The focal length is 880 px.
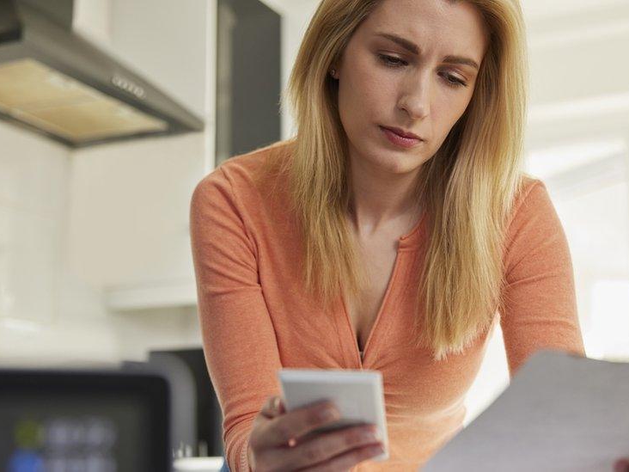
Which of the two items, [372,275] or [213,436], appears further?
[213,436]

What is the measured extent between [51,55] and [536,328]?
157cm

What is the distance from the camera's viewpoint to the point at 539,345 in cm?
105

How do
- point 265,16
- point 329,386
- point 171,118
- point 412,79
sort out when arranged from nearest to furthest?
1. point 329,386
2. point 412,79
3. point 171,118
4. point 265,16

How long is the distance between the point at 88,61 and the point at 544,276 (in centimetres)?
159

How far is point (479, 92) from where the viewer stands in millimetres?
1241

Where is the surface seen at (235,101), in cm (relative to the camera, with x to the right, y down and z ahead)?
(-27, -45, 296)

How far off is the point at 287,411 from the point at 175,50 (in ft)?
7.59

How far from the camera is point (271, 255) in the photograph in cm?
118

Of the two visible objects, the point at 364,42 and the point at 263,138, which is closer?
the point at 364,42

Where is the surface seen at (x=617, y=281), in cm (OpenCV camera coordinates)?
(115, 17, 334)

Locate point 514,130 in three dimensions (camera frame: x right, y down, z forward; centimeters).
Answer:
(28, -15, 123)

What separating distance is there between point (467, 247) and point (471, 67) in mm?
235

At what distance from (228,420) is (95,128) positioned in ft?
6.62

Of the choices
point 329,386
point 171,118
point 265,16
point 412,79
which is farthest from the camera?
point 265,16

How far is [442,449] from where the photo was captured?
0.73 meters

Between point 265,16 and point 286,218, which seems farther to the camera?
point 265,16

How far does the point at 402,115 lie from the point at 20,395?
2.85 ft

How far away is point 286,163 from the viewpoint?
126 cm

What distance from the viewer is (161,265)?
2879 mm

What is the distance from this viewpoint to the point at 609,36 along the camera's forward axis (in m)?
3.29

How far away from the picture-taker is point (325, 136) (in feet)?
4.03

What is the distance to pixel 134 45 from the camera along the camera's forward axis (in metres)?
2.93
